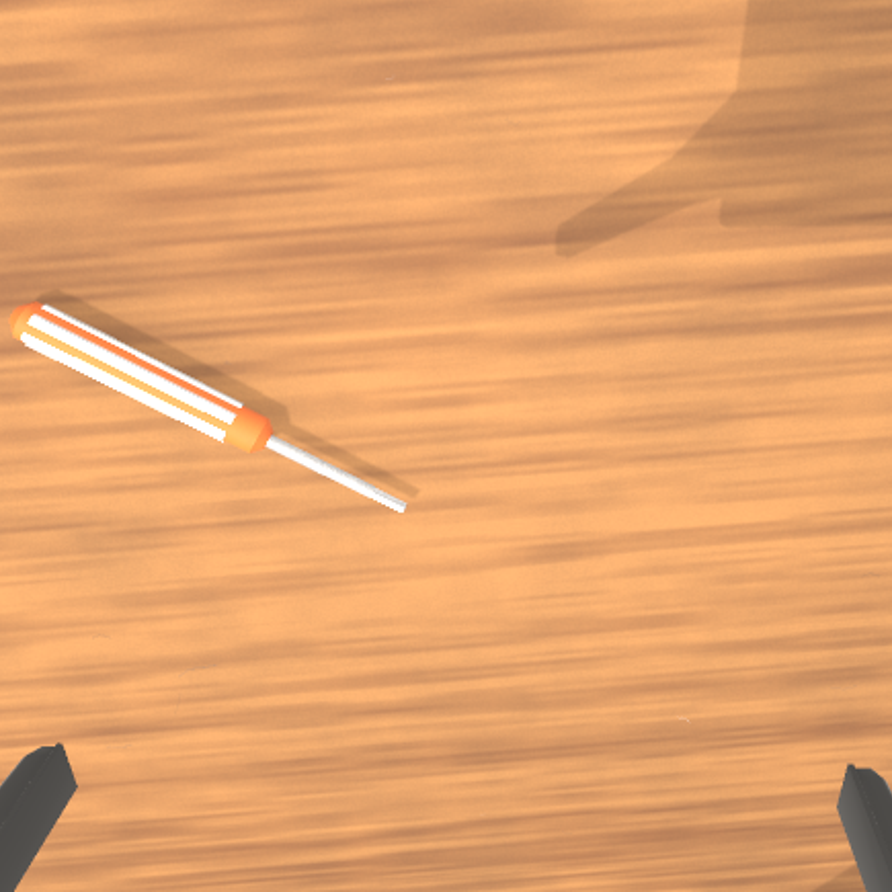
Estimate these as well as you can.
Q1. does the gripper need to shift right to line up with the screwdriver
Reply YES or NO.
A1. NO

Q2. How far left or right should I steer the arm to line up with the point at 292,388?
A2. 5.8 centimetres to the left

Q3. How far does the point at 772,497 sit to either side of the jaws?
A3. 7.5 centimetres to the right

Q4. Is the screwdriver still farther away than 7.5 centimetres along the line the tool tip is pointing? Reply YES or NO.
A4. YES

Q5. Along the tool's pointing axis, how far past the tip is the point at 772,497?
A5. 13.2 centimetres

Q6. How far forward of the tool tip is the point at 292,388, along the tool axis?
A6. 12.7 centimetres

